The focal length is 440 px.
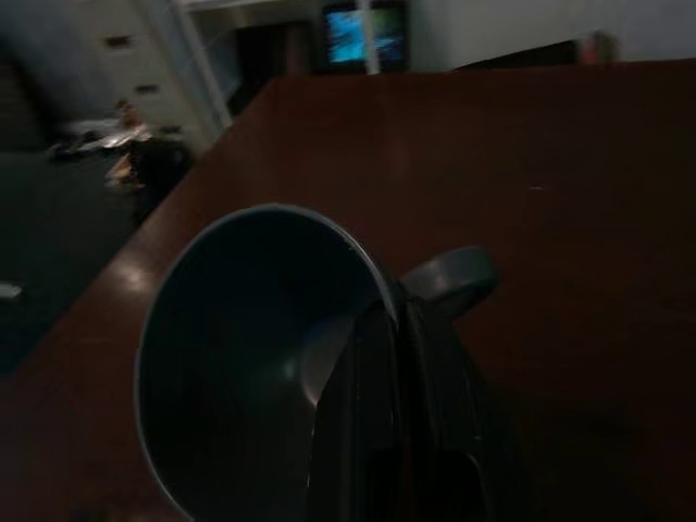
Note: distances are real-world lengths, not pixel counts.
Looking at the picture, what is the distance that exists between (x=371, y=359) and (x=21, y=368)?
1.090 ft

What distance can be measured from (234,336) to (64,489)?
17.2cm

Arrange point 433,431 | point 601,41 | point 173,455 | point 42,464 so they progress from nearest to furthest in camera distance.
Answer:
point 433,431 < point 173,455 < point 42,464 < point 601,41

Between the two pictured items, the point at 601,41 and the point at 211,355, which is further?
the point at 601,41

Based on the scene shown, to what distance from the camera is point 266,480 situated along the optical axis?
0.134 meters

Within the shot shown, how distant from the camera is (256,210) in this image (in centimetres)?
12.3

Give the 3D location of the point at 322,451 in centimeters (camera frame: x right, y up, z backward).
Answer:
(-0.4, -3.0, -6.7)

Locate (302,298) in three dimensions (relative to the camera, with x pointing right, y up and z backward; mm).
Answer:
(-16, -16, -159)

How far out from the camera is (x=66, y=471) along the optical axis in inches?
9.66

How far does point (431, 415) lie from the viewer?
0.069 m

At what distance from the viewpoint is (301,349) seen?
0.550 ft

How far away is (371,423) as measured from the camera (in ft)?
0.224

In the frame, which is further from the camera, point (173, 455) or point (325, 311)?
point (325, 311)

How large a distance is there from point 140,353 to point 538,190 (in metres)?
0.275

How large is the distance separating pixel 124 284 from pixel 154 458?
10.12 inches

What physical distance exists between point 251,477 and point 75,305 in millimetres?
278

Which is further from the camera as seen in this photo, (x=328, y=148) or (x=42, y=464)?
(x=328, y=148)

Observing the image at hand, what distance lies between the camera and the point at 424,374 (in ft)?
0.251

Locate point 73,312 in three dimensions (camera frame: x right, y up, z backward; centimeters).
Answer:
(-20.9, -4.4, -33.5)

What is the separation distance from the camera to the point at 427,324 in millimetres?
88

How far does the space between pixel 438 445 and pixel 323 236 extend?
7.7cm

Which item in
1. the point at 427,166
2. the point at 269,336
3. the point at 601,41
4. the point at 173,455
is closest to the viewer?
the point at 173,455

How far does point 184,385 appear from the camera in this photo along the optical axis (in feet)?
0.459
